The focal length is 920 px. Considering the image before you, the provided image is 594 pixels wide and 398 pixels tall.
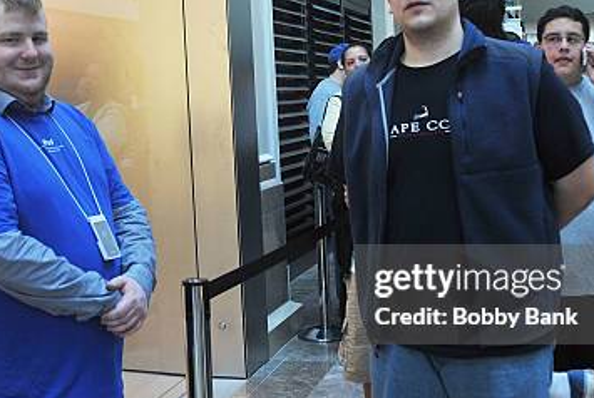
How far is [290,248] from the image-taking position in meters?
3.06

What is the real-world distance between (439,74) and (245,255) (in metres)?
3.01

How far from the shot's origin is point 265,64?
5.70m

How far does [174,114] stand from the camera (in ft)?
15.8

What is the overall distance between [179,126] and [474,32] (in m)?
2.97

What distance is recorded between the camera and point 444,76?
2022 mm

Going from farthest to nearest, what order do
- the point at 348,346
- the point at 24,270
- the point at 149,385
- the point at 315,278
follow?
the point at 315,278 > the point at 149,385 > the point at 348,346 > the point at 24,270

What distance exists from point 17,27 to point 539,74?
113cm

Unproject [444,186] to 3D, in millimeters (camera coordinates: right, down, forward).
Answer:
(315, -27, 1983)

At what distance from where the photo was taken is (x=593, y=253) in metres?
3.07

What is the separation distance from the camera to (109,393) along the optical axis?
2.07m

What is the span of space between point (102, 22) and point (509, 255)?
10.6 feet

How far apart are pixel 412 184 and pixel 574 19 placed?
4.44 ft

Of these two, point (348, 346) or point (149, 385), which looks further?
point (149, 385)

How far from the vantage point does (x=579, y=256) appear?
3.07 metres

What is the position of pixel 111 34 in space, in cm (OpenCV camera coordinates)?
(-97, -86, 473)

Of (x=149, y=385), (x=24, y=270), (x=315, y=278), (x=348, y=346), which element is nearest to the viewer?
(x=24, y=270)

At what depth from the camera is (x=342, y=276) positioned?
5.38 metres

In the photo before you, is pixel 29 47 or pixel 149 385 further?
pixel 149 385

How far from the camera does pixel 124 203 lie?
2.30 metres

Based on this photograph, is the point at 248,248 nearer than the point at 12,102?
No

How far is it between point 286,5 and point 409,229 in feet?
16.9

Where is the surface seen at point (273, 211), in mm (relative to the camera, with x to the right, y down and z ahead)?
(-145, 77, 5650)
